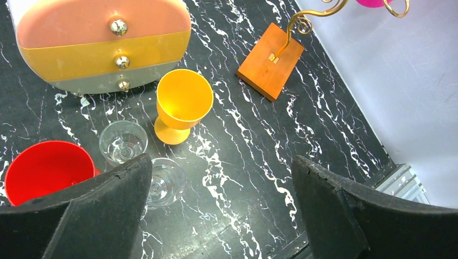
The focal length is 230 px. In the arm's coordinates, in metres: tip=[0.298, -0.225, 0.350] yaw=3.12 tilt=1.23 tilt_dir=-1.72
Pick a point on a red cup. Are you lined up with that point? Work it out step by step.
Red cup: at (53, 165)
Going straight down, the gripper lands at: (161, 194)
Error right in the image ~ -0.154 m
Error up in the image ~ 0.023 m
Image right, in the arm's axes = (cos(yaw), sin(yaw)) = (cos(3.12), sin(3.12)) = (-1.000, 0.022)
Image up, in the arm's axes = (-sin(yaw), cos(yaw)) = (-0.022, -1.000)
Move = error right * image right + error up * image up = -0.154 * (-1.000, 0.022) + 0.023 * (-0.022, -1.000) = (0.153, -0.026) m
Target = tip + move = (0.298, -0.225) + (0.153, -0.026) = (0.451, -0.251) m
Length of the move = sqrt(0.153**2 + (-0.026)**2) = 0.155 m
Lined up (within 0.02 m)? 0.155 >= 0.02, so no
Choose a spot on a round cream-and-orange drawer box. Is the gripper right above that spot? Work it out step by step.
Round cream-and-orange drawer box: at (100, 46)
Going straight down, the gripper lands at: (161, 194)
Error right in the image ~ -0.117 m
Error up in the image ~ 0.181 m
Image right, in the arm's axes = (cos(yaw), sin(yaw)) = (cos(3.12), sin(3.12)) = (-1.000, 0.022)
Image up, in the arm's axes = (-sin(yaw), cos(yaw)) = (-0.022, -1.000)
Move = error right * image right + error up * image up = -0.117 * (-1.000, 0.022) + 0.181 * (-0.022, -1.000) = (0.113, -0.184) m
Target = tip + move = (0.298, -0.225) + (0.113, -0.184) = (0.411, -0.409) m
Length of the move = sqrt(0.113**2 + (-0.184)**2) = 0.216 m
Lined up (within 0.02 m)? 0.216 >= 0.02, so no
